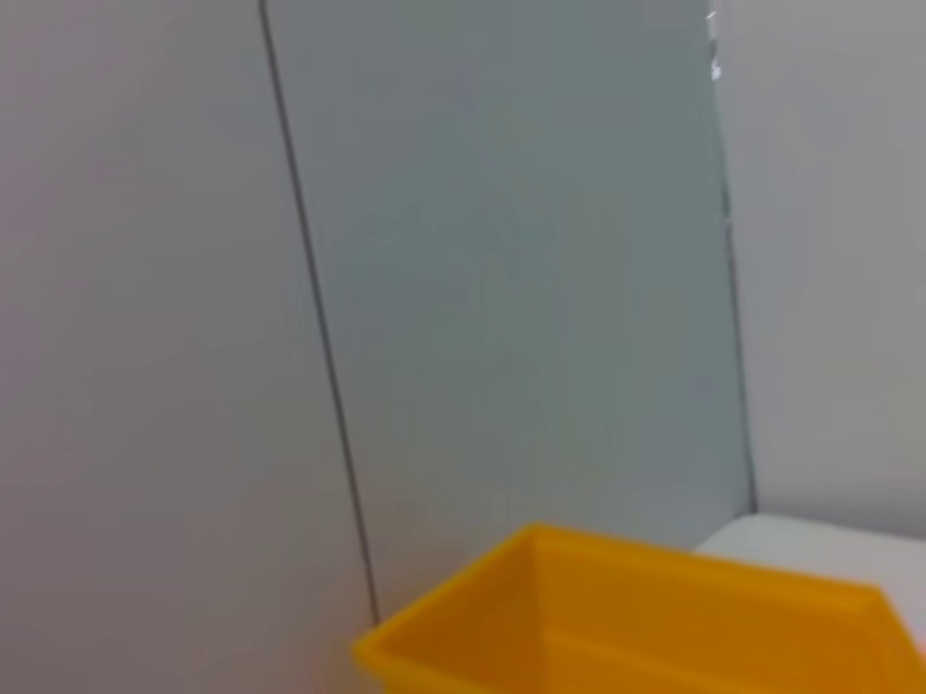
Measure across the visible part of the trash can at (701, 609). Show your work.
Real span ≈ 22.0 cm
Edge pixels: (404, 609), (893, 609)
Apparent span = 893 - 404 = 489 px
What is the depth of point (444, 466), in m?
0.506
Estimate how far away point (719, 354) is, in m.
0.717
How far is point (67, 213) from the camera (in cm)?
35.6
